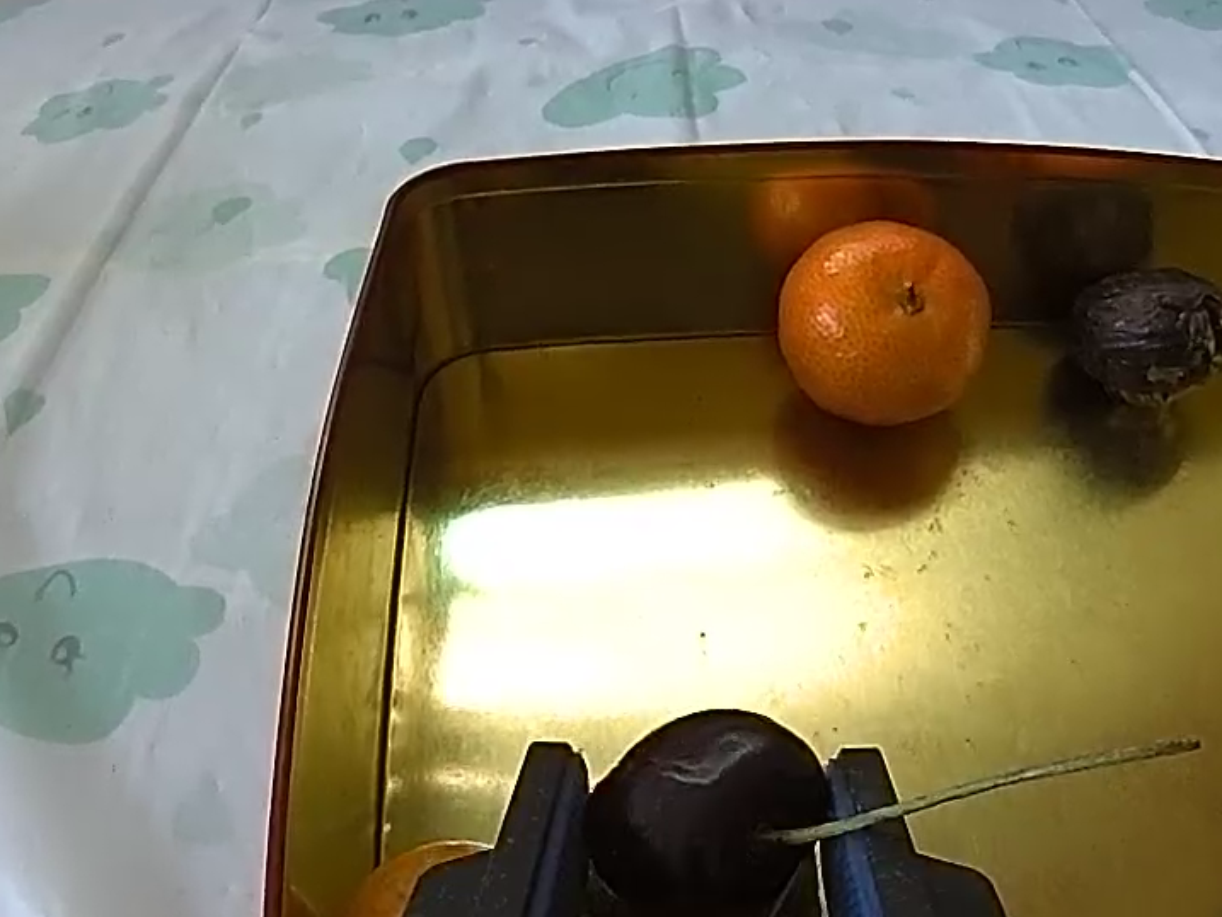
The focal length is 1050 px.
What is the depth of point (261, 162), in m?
0.288
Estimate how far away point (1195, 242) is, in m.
0.218
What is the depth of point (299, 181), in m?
0.280
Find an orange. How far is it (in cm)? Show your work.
Pixel: (885, 314)
Endpoints: (780, 303), (985, 344)
Span in pixels = sqrt((985 - 780)^2 + (344 - 303)^2) = 209 px
Actual span: about 4.1 cm
Distance = focal length * actual span / span in pixels = 1050 * 4.1 / 209 = 20.6 cm
